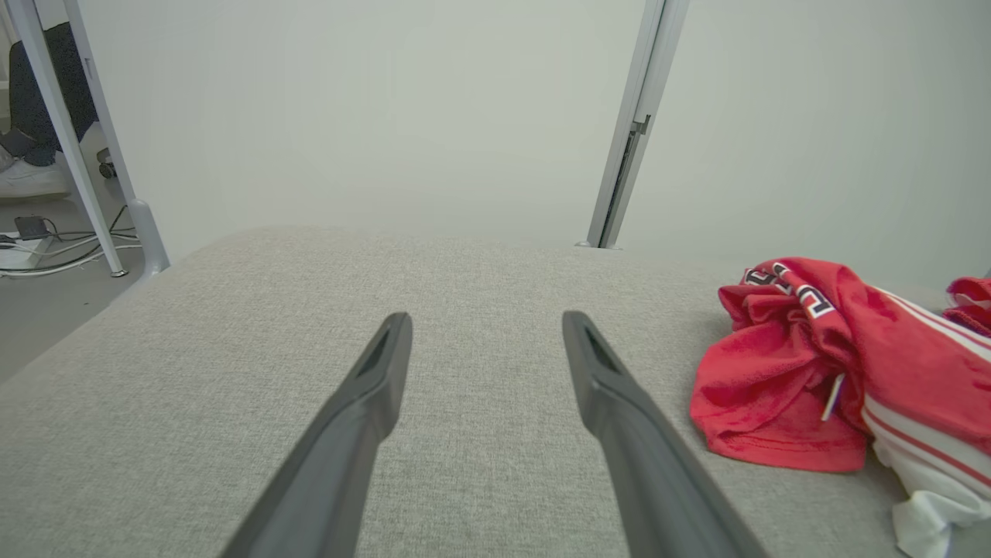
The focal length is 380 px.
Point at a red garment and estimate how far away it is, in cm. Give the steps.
Location: (821, 326)
Endpoints: (835, 470), (859, 279)
Span in pixels = √((859 − 835)² + (470 − 279)²) = 193 px
Physical span ≈ 11.5 cm
Depth = focal length × physical span / span in pixels = 380 × 11.5 / 193 = 22.6 cm
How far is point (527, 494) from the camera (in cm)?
19.0
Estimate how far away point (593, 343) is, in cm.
9.1
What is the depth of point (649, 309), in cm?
34.2
